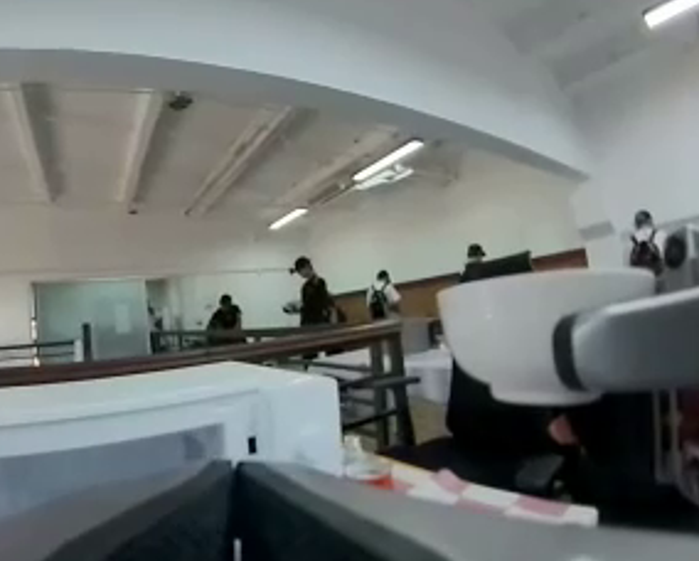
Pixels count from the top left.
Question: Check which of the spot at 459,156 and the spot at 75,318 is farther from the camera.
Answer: The spot at 459,156.

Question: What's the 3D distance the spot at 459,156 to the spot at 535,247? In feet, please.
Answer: 5.9 ft.

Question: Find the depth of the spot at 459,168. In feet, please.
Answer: 18.7 ft.

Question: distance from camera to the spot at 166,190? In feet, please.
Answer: 17.3 ft.

